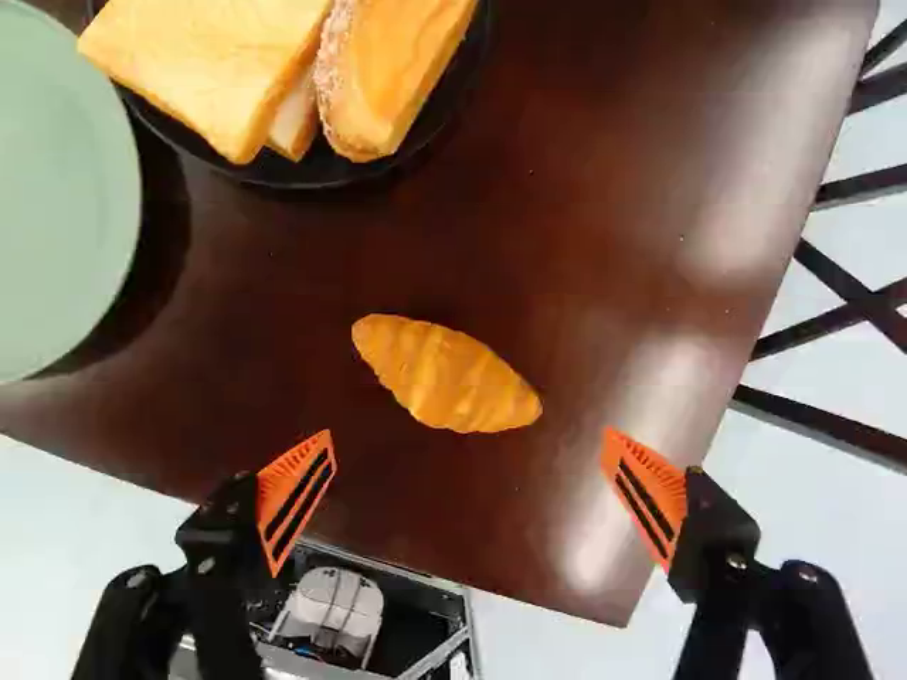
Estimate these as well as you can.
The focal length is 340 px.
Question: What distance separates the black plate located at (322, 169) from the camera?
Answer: roughly 227 millimetres

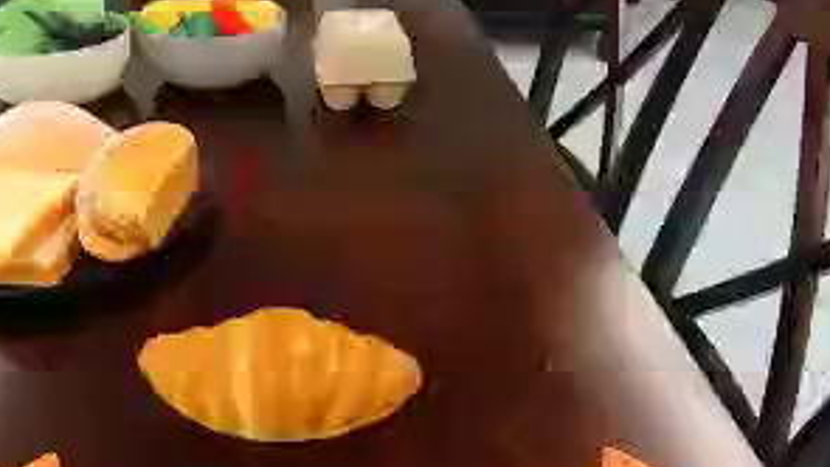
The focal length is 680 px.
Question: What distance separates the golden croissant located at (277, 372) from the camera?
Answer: roughly 318 millimetres

